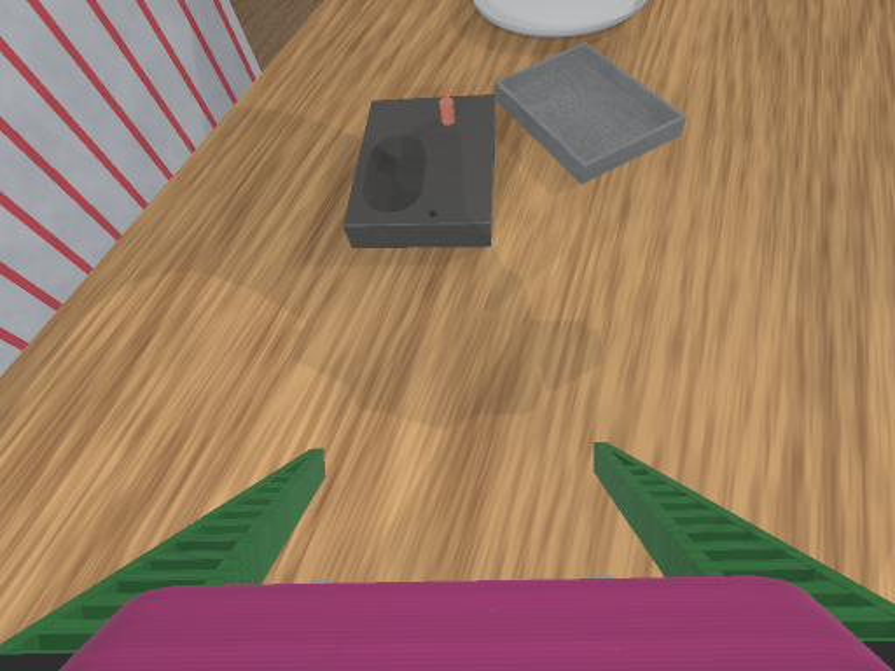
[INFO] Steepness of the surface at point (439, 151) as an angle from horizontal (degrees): 0 deg
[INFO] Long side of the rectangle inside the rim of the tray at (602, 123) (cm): 9 centimetres
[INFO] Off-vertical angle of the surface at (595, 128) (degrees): 90 deg
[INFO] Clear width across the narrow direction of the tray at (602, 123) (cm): 6 centimetres
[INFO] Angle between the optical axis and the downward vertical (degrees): 30 deg
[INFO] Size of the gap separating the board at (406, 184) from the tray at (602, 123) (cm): 1 centimetre
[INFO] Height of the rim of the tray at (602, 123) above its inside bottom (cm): 1 centimetre
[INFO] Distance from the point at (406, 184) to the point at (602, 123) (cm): 13 centimetres
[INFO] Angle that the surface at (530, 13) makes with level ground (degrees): 0 deg
